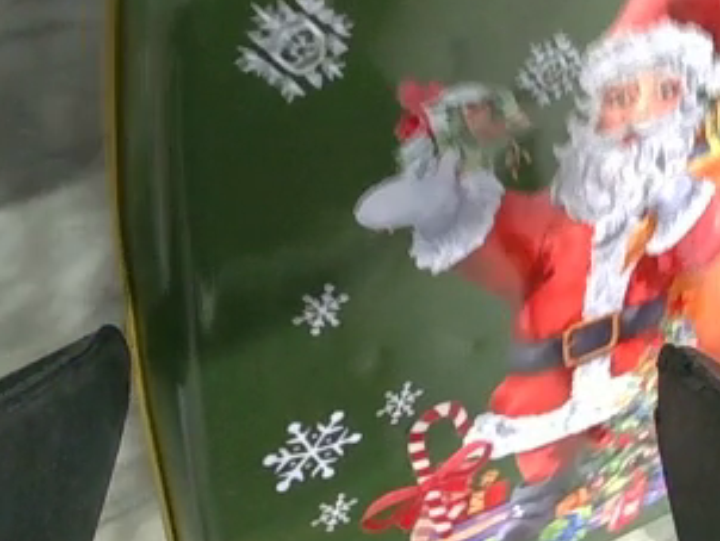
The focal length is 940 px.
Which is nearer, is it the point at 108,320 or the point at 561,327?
the point at 561,327

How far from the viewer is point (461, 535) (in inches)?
7.48

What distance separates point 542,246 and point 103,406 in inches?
2.85

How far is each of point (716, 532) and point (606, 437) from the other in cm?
8.4

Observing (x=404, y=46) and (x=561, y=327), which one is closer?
(x=404, y=46)

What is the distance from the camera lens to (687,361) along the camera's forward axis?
0.433 ft

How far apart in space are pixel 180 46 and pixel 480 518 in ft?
0.408

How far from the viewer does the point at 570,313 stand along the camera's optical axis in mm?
165

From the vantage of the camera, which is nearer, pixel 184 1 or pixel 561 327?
pixel 184 1

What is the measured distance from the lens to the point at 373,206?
0.127 m

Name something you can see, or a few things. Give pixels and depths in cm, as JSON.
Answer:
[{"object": "lid", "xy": [501, 220], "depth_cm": 14.1}]

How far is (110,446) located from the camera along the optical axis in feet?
0.480

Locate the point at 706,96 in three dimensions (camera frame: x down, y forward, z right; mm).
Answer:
(-29, 151, 58)

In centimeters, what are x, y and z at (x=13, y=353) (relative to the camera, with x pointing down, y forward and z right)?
(1.6, 18.9, -6.8)

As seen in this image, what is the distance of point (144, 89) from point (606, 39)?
2.63 inches

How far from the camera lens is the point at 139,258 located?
0.410 feet

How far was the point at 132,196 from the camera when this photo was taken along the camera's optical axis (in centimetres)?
11.9

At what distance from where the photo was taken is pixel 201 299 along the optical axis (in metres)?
0.122
